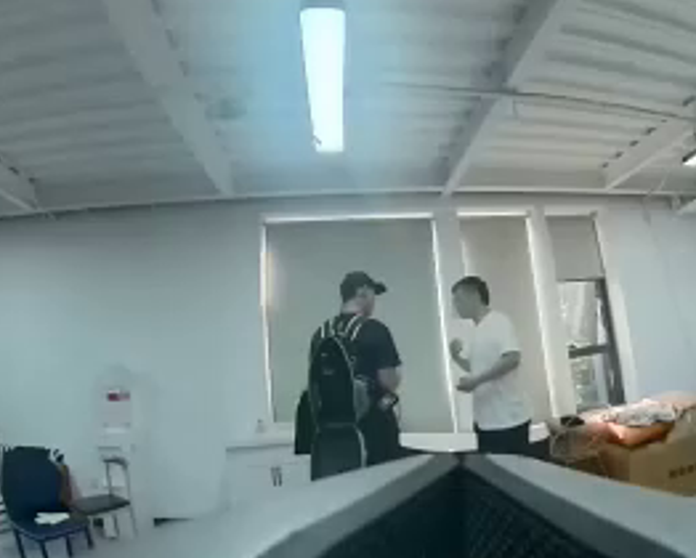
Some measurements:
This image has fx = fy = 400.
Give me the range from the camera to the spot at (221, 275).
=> 135.6in
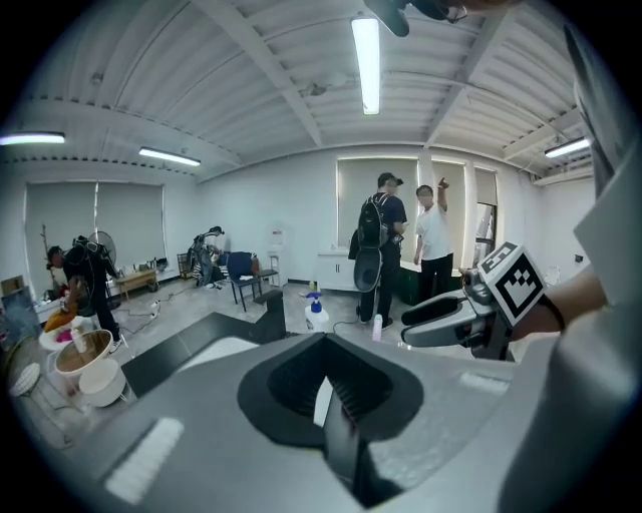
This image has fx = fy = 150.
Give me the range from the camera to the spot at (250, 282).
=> 79.5in
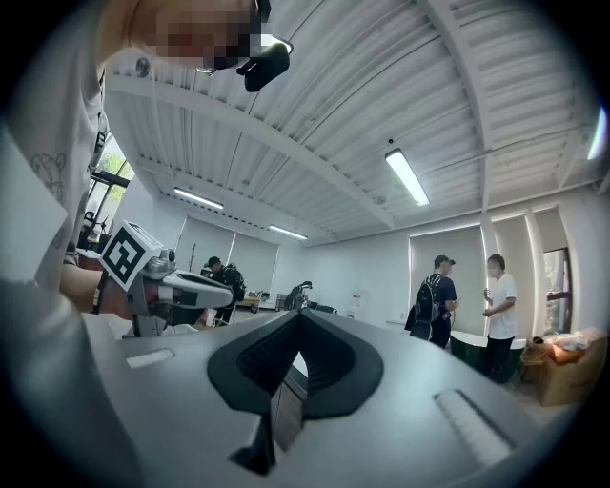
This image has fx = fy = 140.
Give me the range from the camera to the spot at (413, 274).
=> 100.9in
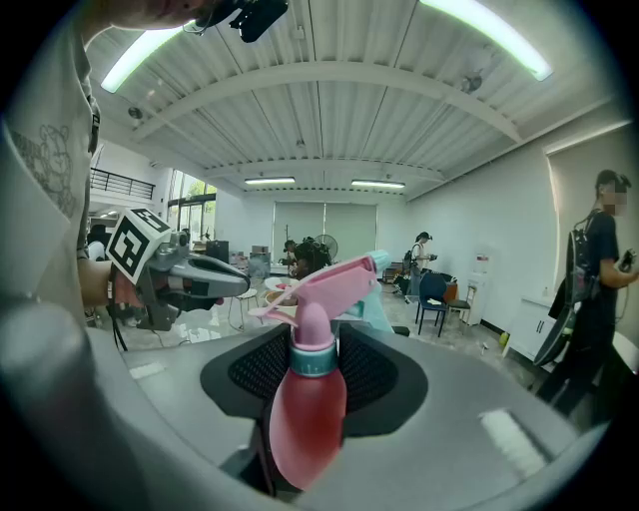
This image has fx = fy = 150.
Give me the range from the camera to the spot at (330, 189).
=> 177.1in
